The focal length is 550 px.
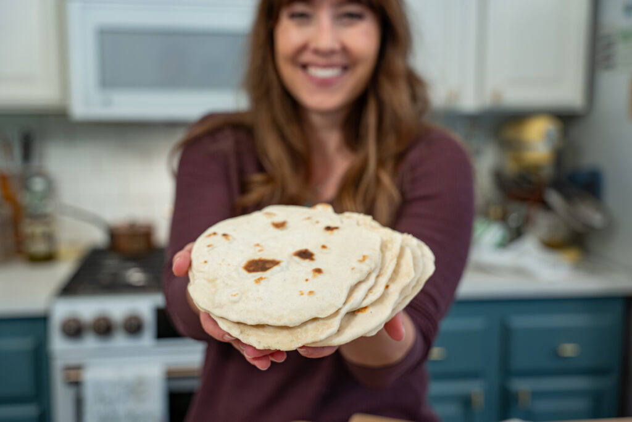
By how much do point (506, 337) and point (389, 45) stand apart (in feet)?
4.46

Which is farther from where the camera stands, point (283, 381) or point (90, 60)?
point (90, 60)

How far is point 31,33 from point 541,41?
6.89 feet

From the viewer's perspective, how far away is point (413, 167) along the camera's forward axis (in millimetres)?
1149

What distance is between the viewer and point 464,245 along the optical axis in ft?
3.44

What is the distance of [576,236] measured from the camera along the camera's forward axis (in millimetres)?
2623

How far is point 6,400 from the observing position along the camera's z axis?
6.25ft

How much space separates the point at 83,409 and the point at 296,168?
128cm

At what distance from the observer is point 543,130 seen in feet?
8.00

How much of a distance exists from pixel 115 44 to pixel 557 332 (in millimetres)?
2040

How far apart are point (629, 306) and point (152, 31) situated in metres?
2.14

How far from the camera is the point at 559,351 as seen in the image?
2107 millimetres

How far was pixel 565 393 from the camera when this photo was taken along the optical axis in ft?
7.04

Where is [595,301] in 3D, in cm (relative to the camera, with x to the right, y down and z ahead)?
(108, 35, 211)

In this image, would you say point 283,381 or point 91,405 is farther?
point 91,405

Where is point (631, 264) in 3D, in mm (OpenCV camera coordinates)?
(1271, 214, 2209)

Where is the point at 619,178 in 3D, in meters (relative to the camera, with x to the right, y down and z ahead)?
(1.26, -0.13, 2.27)

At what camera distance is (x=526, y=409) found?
212 cm

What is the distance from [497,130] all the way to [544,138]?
35 cm

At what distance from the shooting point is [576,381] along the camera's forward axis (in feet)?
7.04

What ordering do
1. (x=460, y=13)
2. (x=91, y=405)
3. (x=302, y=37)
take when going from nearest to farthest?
(x=302, y=37) → (x=91, y=405) → (x=460, y=13)

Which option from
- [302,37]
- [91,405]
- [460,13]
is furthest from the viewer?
[460,13]
